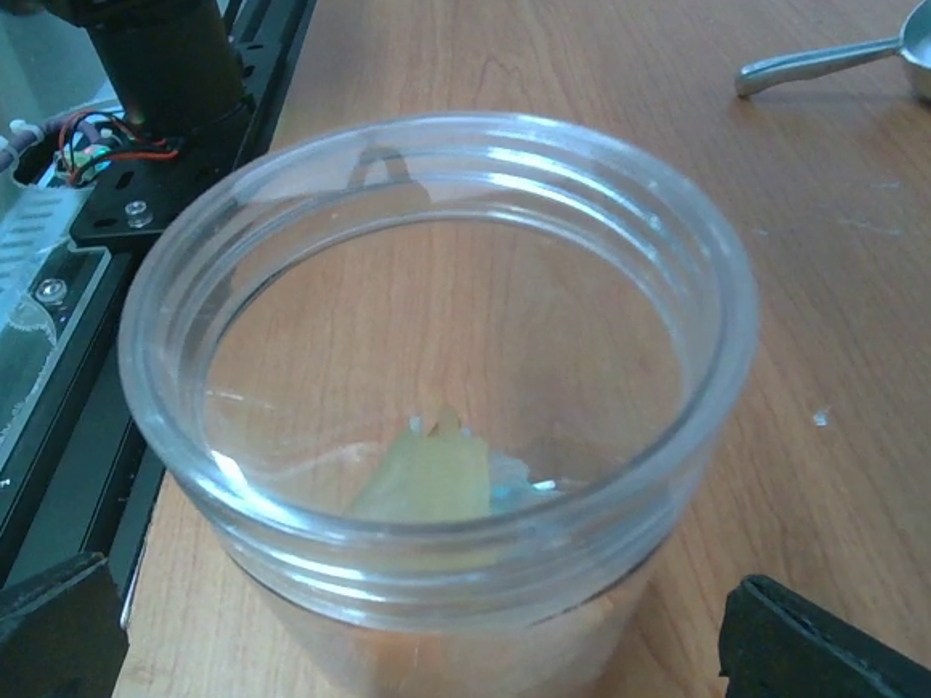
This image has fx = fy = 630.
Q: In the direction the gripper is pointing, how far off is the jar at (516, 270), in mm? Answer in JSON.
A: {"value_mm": 169}
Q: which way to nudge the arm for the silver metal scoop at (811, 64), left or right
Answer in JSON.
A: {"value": "right"}
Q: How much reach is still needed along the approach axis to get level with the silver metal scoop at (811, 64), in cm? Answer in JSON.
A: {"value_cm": 26.0}
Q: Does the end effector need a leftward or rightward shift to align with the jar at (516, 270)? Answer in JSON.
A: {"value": "right"}
